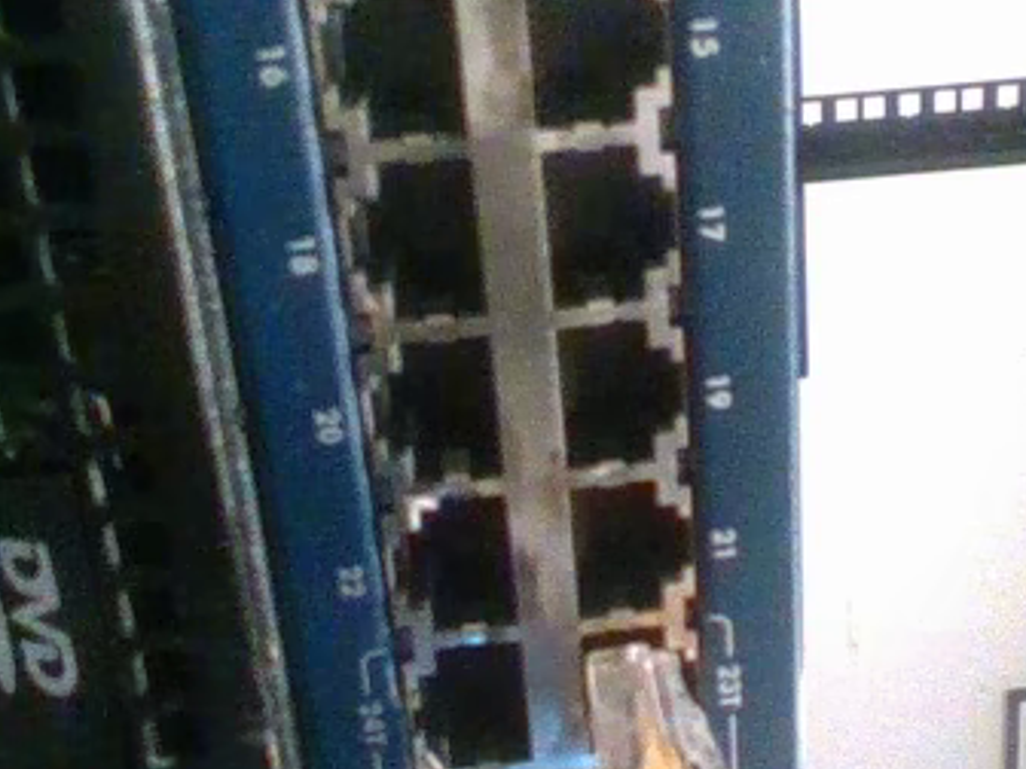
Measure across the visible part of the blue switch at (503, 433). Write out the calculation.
True size: about 4.3 cm
Edges: (258, 468), (796, 393)
Apparent size = sqrt((796 - 258)^2 + (468 - 393)^2) = 543 px
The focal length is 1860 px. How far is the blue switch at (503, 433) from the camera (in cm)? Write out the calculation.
Depth = focal length * true size / apparent size = 1860 * 4.3 / 543 = 14.7 cm
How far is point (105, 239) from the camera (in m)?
0.126
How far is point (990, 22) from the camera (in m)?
2.711
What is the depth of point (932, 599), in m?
3.461
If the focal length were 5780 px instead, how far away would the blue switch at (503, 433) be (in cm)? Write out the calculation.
Depth = focal length * true size / apparent size = 5780 * 4.3 / 543 = 45.8 cm
